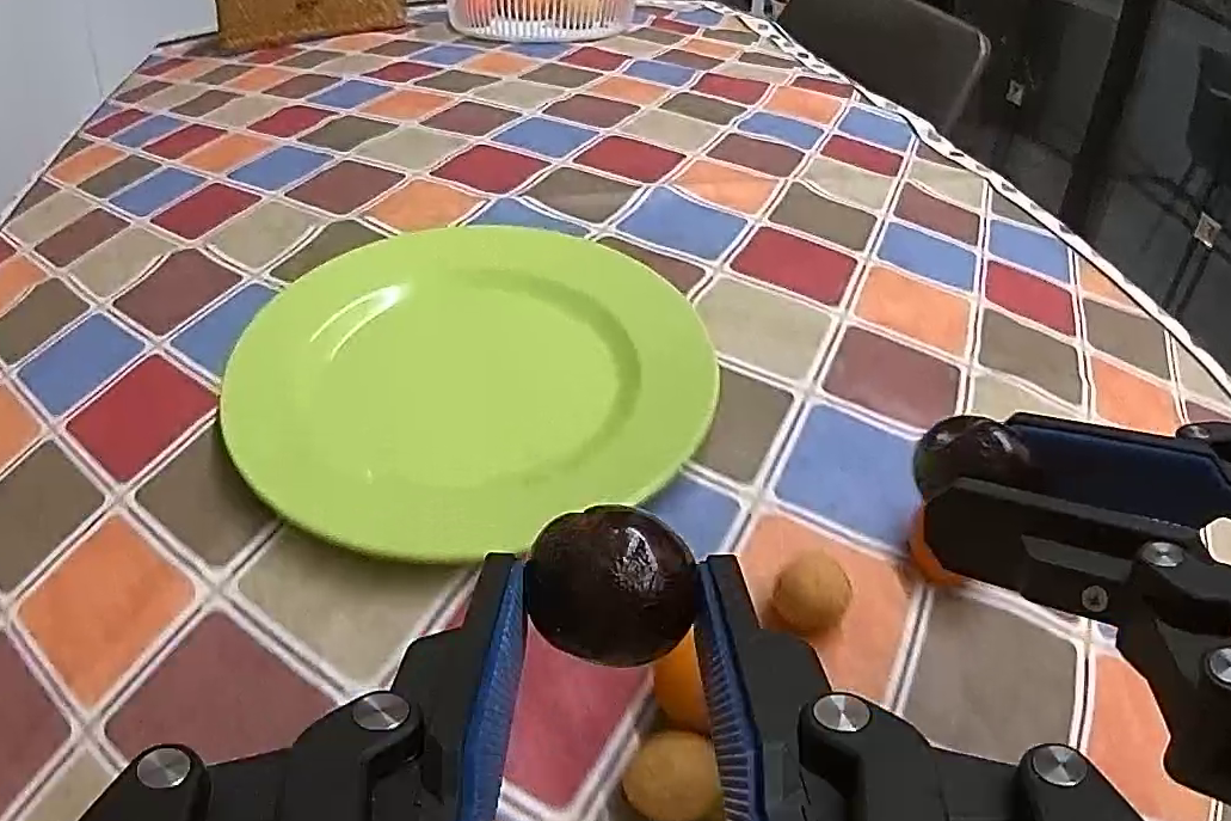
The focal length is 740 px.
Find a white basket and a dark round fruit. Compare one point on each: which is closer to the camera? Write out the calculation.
White basket: pixel (601, 5), depth: about 81.1 cm
Dark round fruit: pixel (614, 588), depth: about 11.2 cm
Comparison: 11.2 < 81.1
Closer: dark round fruit
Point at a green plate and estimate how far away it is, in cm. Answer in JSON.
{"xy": [441, 393], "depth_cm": 31.9}
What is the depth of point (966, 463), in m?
0.134
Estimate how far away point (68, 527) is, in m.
0.249
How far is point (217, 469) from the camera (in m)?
0.282
